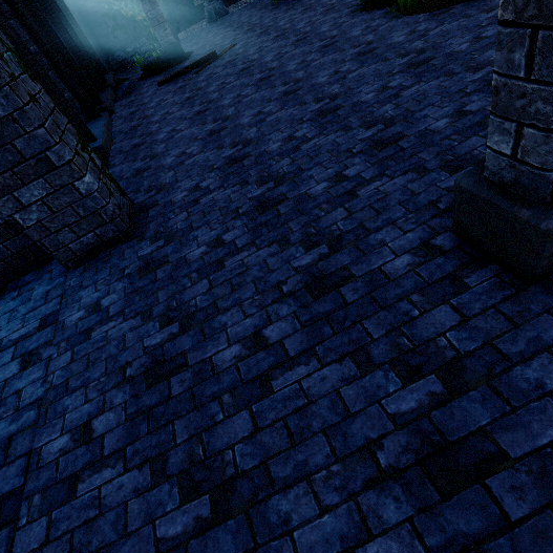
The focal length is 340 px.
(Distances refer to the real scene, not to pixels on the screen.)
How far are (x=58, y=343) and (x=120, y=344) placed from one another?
87 centimetres

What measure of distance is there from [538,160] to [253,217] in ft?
8.48

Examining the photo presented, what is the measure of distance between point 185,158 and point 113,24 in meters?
14.0

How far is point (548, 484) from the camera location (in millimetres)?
1427

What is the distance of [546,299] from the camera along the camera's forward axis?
201cm

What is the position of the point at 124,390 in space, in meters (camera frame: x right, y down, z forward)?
(-1.23, 0.93, 2.68)

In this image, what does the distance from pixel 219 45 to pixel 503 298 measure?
42.0ft

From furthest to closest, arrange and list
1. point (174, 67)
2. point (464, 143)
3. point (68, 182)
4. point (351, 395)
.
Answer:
point (174, 67), point (68, 182), point (464, 143), point (351, 395)

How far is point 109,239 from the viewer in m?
4.40

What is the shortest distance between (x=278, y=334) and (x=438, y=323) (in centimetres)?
111

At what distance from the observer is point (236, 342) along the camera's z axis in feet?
8.60

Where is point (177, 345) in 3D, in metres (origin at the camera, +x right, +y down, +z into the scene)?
(-0.83, 0.59, 2.82)

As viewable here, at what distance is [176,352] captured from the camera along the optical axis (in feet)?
9.10

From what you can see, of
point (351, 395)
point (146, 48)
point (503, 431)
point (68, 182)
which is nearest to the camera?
point (503, 431)

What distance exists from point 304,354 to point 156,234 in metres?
2.81

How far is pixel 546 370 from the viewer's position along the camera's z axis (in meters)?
1.74

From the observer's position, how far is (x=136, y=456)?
7.30 ft

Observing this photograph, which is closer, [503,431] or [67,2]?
[503,431]

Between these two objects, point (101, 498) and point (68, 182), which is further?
point (68, 182)

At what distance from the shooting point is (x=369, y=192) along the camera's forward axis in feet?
11.0

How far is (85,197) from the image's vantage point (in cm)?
403

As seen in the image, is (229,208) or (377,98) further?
(377,98)

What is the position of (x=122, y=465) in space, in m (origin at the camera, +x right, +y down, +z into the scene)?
(-1.05, 1.29, 2.22)
